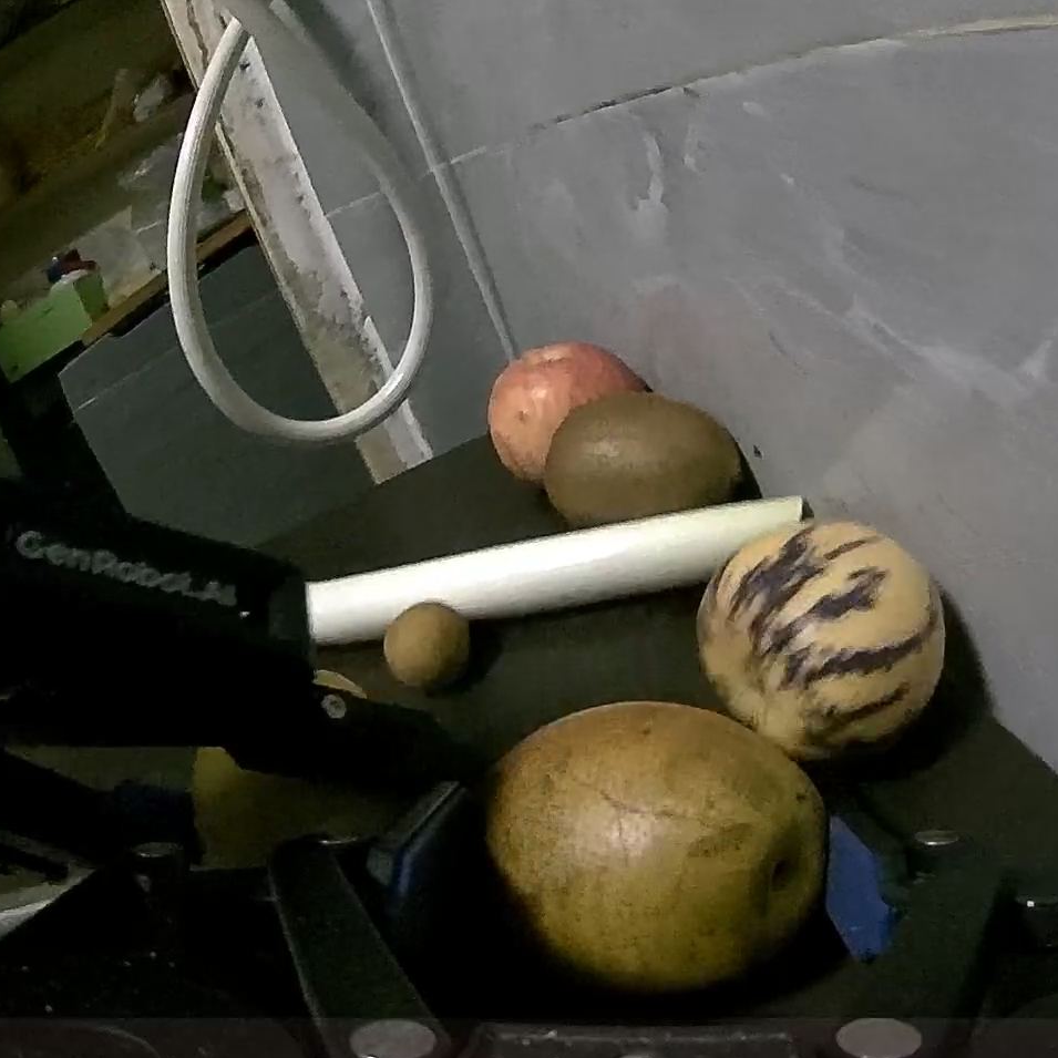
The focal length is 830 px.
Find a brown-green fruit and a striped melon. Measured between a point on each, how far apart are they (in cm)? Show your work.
Brown-green fruit: pixel (655, 842), depth ≈ 11.1 cm
Striped melon: pixel (822, 638), depth ≈ 14.7 cm
Offset in the image plane ≈ 4.1 cm
Depth offset = 14.7 − 11.1 = 3.6 cm
Distance = √(offset in the image plane² + depth offset²) = √(4.1² + 3.6²) = 5.5 cm
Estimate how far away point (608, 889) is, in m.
0.110
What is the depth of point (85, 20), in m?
1.180
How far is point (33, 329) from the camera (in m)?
1.377
